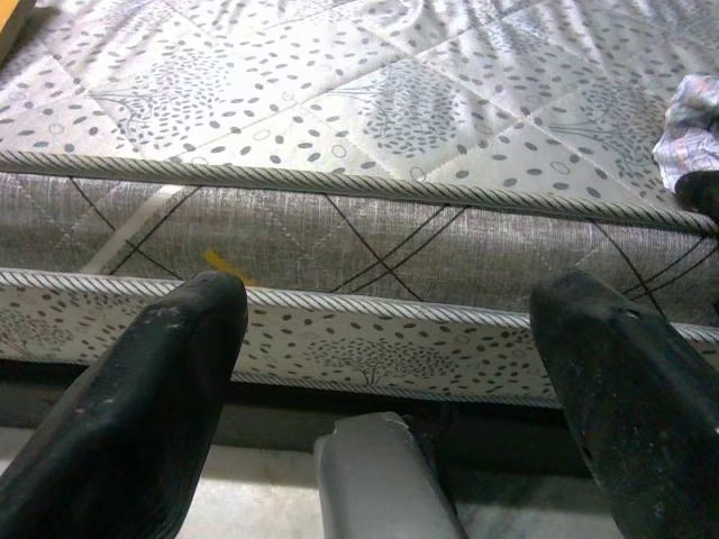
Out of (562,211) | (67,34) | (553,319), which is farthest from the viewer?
(67,34)

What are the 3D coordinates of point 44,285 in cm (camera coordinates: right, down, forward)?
(-19.6, 0.9, 28.0)

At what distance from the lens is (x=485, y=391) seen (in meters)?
0.372

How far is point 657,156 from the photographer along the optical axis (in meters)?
0.271

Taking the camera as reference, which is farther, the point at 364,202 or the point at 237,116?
the point at 237,116

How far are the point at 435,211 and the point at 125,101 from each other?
0.702ft

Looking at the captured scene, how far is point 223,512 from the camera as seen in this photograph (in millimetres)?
518

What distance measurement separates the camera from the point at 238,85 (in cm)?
30.9

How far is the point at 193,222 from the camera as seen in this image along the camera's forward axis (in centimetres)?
25.6

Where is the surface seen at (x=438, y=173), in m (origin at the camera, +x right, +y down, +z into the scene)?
(0.044, -0.056, 0.263)

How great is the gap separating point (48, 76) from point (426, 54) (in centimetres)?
26.4

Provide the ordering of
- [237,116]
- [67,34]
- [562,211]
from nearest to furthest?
[562,211]
[237,116]
[67,34]

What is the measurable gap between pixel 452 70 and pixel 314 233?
16.8 centimetres

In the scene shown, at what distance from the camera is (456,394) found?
38.2cm

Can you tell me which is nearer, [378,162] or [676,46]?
[378,162]

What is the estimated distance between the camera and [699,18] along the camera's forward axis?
1.258 ft

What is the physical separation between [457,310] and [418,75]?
168mm

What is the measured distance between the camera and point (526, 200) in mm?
250

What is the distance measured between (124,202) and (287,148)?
0.317 ft

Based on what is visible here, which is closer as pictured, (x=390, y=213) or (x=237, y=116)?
(x=390, y=213)

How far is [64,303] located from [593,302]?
32.5cm

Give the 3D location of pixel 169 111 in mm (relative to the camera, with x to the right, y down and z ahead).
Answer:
(-123, -101, 290)

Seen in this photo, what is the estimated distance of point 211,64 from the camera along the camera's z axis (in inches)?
12.78
